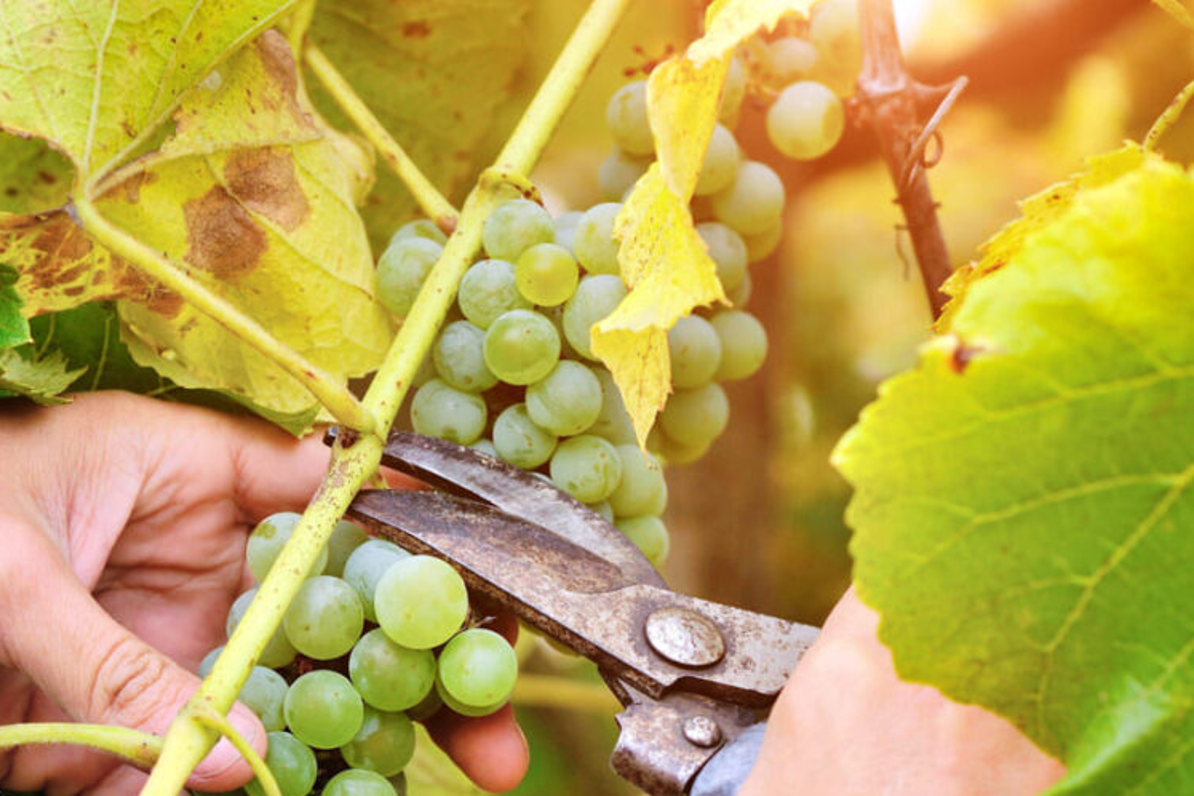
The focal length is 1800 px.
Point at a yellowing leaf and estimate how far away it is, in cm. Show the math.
Position in the image: (652, 294)
Endpoints: (638, 438), (659, 170)
Size in pixels = sqrt((659 - 638)^2 + (438 - 170)^2) = 269 px
Real size ≈ 5.3 cm
Depth = focal length * real size / size in pixels = 1800 * 5.3 / 269 = 35.5 cm
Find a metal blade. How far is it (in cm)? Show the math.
Position in the image: (595, 601)
Endpoints: (357, 497), (785, 681)
Size in pixels = sqrt((785 - 357)^2 + (681 - 497)^2) = 466 px
Real size ≈ 9.6 cm
Depth = focal length * real size / size in pixels = 1800 * 9.6 / 466 = 37.1 cm
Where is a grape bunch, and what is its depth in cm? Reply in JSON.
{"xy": [347, 713], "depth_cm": 36.1}
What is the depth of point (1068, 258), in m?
0.27
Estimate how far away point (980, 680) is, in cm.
28.8
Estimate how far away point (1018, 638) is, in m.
0.28
